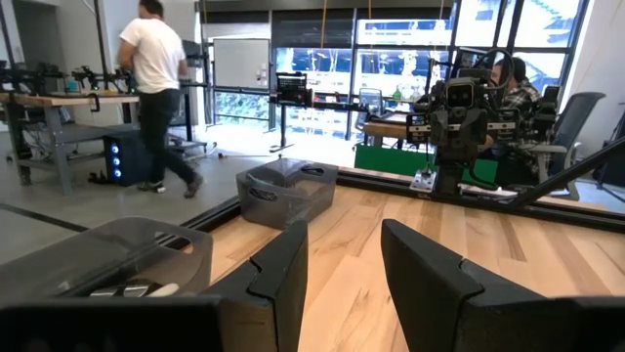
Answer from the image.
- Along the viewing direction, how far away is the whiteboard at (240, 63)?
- 16.3 feet
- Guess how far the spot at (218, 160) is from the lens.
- 13.3 feet
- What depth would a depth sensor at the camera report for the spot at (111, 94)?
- 9.7 feet
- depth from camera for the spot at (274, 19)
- 15.5 feet
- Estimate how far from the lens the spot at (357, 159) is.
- 6.6 feet
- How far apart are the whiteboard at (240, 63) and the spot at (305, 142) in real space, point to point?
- 5.5 feet
